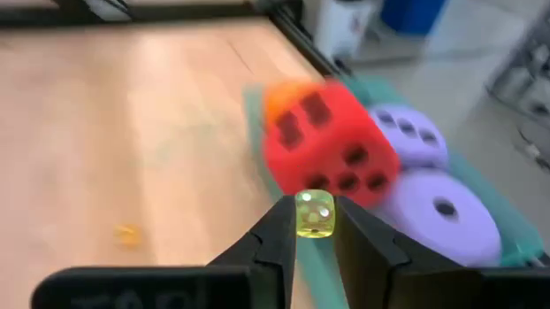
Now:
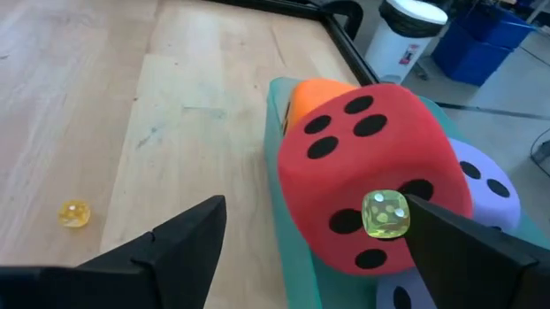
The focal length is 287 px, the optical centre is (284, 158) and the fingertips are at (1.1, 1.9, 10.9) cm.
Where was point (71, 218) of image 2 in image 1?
[126, 237]
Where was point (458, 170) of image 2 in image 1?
[382, 136]
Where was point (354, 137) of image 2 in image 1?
[311, 127]
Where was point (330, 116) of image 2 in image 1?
[295, 115]
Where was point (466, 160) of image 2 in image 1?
[403, 117]
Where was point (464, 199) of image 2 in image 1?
[391, 156]
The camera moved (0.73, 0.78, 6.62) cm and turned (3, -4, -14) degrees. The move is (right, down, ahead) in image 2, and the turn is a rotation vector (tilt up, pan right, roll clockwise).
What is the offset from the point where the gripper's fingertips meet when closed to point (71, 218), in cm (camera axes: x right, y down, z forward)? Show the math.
Same point in image 1: (126, 237)
Lens distortion: small
With the camera's turn undone = (126, 237) rotated by (-3, 4, 14) degrees = (134, 213)
Disparity in x = 134 - 71 = 63 px
Pixels from centre = 134 - 284 = -150 px
Depth = (focal length * move right - pixels from centre * move ahead) / disparity = (287 * 0.73 - (-150) * 6.62) / 63 = (209.51 - (-993)) / 63 = 1202.51 / 63 = 19.1 cm
Right of the camera: about -14.4 cm
Down from the camera: about 4.0 cm
From the fingertips = (right, down, depth) - fingertips = (-14.4, 4.0, 19.1) - (1.1, 1.9, 10.9) = (-15.5, 2.1, 8.2) cm
Would the fingertips close on that exact spot? no
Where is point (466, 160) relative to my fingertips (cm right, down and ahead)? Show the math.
Same point in image 1: (403, 117)
Lens distortion: small
With the camera's turn undone = (403, 117) rotated by (-3, 4, 14) degrees = (431, 164)
Disparity in x = 431 - 466 = -35 px
Pixels from centre = 431 - 284 = 147 px
Depth = (focal length * move right - pixels from centre * move ahead) / disparity = (287 * 0.73 - 147 * 6.62) / (-35) = (209.51 - 973.14) / (-35) = -763.63 / (-35) = 21.8 cm
Right of the camera: about 14.0 cm
Down from the camera: about 0.2 cm
From the fingertips = (right, down, depth) - fingertips = (14.0, 0.2, 21.8) - (1.1, 1.9, 10.9) = (12.9, -1.7, 10.9) cm
Would the fingertips close on that exact spot? no
